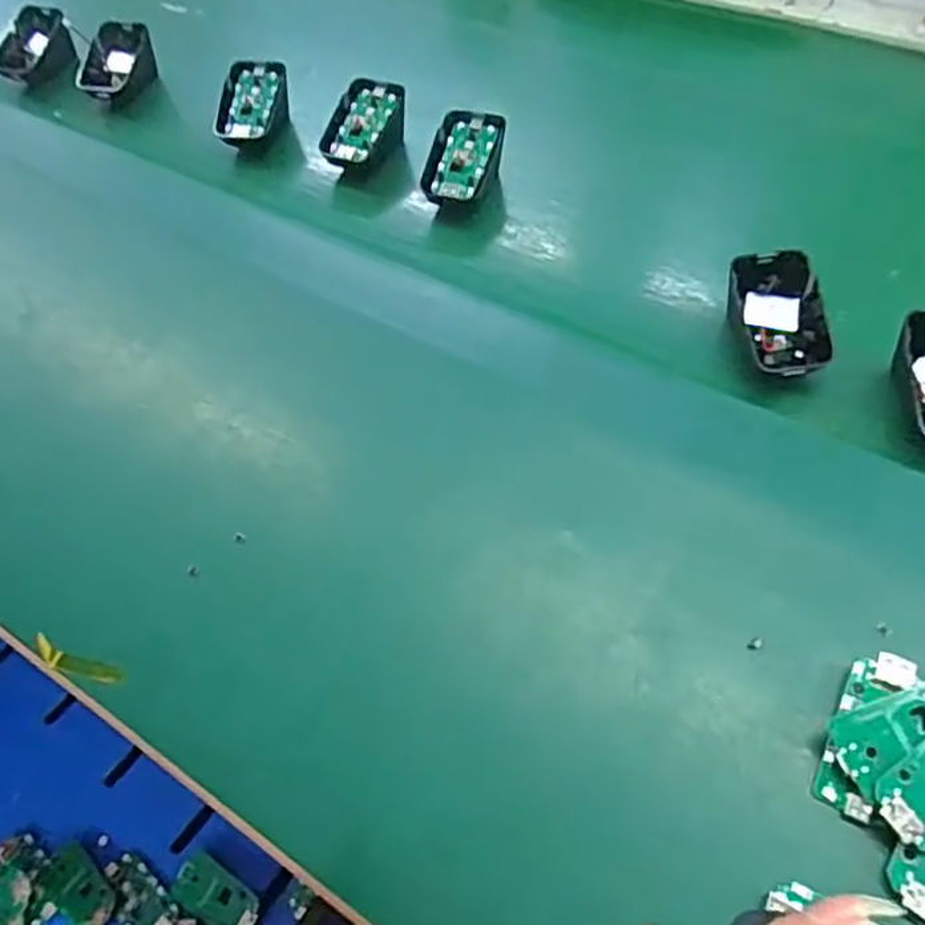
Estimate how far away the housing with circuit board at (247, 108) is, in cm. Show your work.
Opposite edges: (251, 61), (251, 154)
Actual span ≈ 6.9 cm
Span in the image = 154 − 61 = 93 px
Focal length ≈ 790 px
Distance from the camera = focal length × actual span / span in the image = 790 × 6.9 / 93 = 58.6 cm
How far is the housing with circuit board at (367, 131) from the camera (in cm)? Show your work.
Opposite edges: (363, 78), (363, 172)
Actual span ≈ 6.7 cm
Span in the image = 172 − 78 = 94 px
Distance from the camera = focal length × actual span / span in the image = 790 × 6.7 / 94 = 56.3 cm
